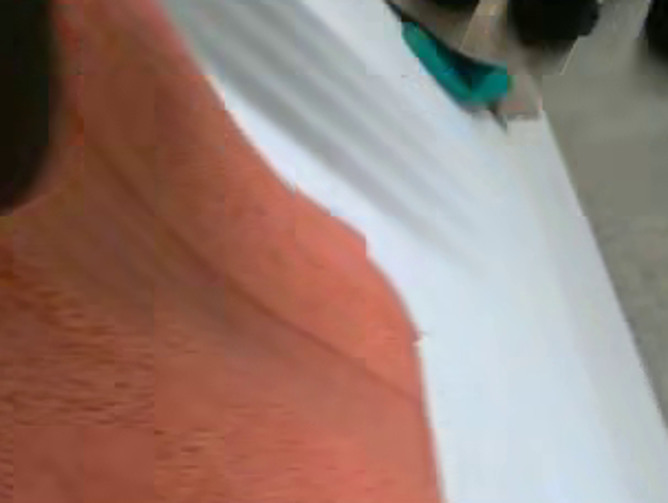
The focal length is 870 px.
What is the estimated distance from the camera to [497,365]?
0.381 meters

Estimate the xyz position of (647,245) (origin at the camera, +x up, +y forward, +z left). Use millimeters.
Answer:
(5, 714, -259)

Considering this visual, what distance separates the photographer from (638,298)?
701mm

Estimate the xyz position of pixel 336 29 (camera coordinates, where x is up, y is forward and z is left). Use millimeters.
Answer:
(104, 402, -1)

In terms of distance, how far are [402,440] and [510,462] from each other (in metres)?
0.101

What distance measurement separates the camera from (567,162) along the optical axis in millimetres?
795

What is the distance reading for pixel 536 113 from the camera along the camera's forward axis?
0.586 meters

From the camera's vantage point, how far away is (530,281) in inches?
19.32

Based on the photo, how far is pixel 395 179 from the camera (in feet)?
1.246

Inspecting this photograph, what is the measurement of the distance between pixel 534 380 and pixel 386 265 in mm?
127

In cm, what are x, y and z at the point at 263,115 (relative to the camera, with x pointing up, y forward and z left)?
(4.8, 30.2, 2.5)

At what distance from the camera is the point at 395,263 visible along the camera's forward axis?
33.9cm

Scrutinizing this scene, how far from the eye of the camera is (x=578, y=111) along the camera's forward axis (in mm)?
813

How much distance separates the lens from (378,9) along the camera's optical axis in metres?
0.472
